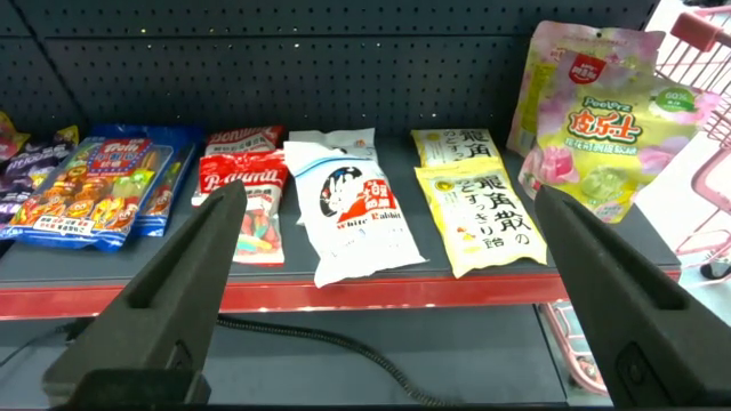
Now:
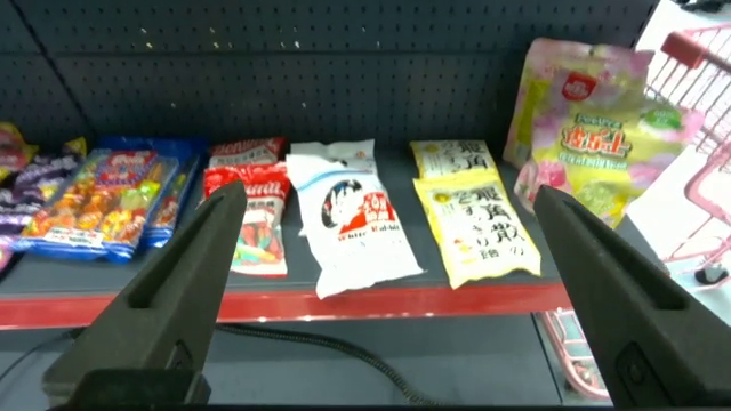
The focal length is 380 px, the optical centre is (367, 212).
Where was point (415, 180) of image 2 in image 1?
[416, 169]
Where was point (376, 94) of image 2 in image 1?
[376, 80]
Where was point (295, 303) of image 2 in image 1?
[294, 293]
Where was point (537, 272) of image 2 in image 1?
[543, 261]
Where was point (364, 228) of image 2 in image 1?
[364, 216]
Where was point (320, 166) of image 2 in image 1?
[318, 152]
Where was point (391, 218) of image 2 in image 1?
[392, 206]
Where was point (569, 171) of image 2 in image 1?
[576, 157]
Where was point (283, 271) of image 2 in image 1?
[281, 260]
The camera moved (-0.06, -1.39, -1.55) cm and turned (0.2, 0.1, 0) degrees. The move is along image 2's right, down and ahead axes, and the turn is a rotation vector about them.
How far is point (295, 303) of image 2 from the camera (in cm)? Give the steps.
Match in image 1: (294, 293)
Lens distortion: small
Without the rotation = (294, 293) rotated by (-0.2, -0.1, 0) degrees = (293, 294)
Shift in y = 294 - 303 = -9 px, too small to triangulate
Estimated depth ≈ 44.7 cm
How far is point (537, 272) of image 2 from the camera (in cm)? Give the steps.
Match in image 1: (543, 261)
Lens distortion: small
Without the rotation = (543, 261) rotated by (-0.2, -0.1, 0) degrees = (542, 262)
Shift in y = 262 - 272 = -10 px
Pixels from centre = 262 - 212 = 50 px
Depth = (focal length * move down - pixels from centre * move ahead) / shift = (380 * (-1.39) - 50 * (-1.55)) / (-10) = (-528.2 - (-77.5)) / (-10) = -450.7 / (-10) = 45.1 cm
